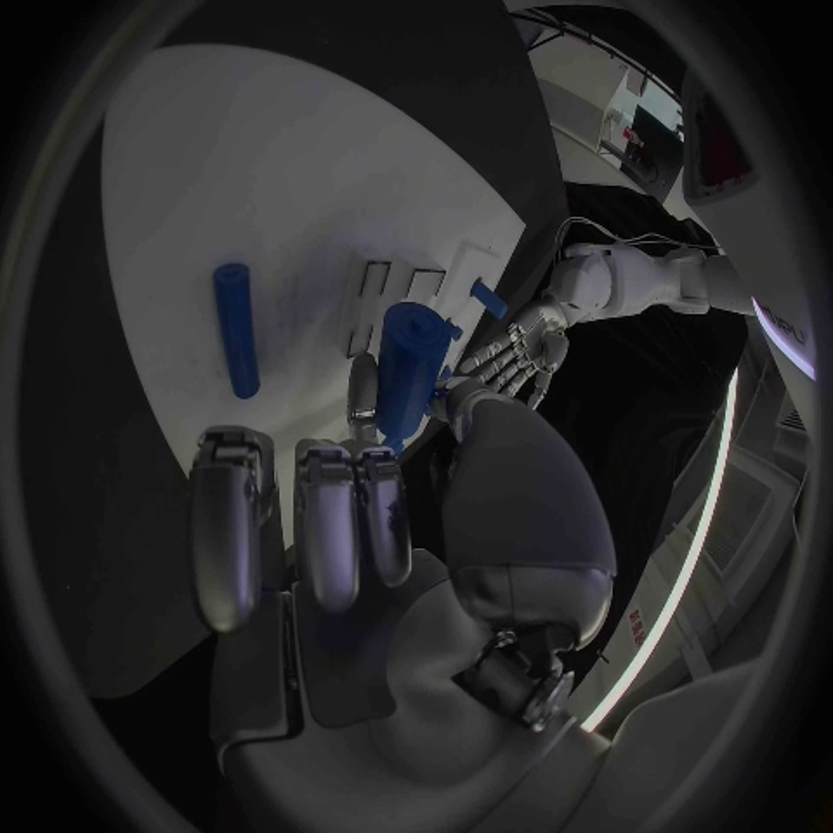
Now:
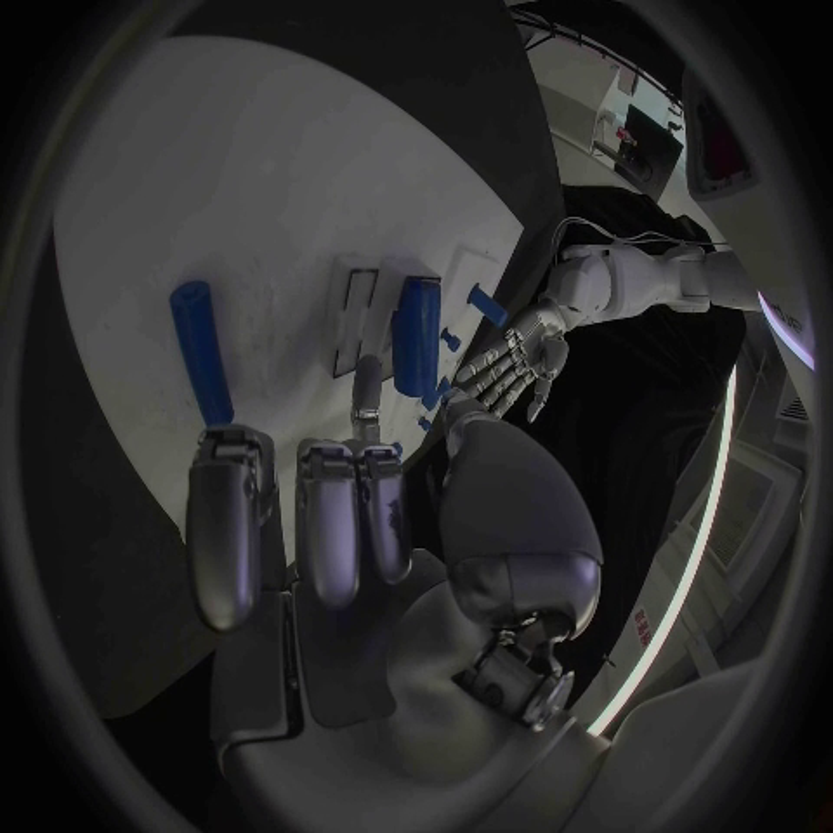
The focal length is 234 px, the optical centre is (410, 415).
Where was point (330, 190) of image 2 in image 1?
[351, 190]
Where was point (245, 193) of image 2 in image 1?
[280, 190]
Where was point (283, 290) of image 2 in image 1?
[308, 277]
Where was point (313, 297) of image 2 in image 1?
[333, 284]
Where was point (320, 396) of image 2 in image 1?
[333, 376]
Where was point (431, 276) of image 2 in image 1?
[437, 269]
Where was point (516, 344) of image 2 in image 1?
[518, 338]
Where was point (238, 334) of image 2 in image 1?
[267, 313]
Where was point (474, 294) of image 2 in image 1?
[476, 287]
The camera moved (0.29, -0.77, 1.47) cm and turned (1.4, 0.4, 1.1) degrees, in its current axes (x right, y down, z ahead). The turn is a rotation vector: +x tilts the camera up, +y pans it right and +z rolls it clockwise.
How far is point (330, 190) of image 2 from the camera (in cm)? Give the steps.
Same point in image 1: (351, 190)
Lens distortion: too large to triangulate
Depth by eye ~ 7.5 cm
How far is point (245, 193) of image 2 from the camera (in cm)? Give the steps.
Same point in image 1: (280, 190)
Lens distortion: too large to triangulate
Depth by eye ~ 5.2 cm
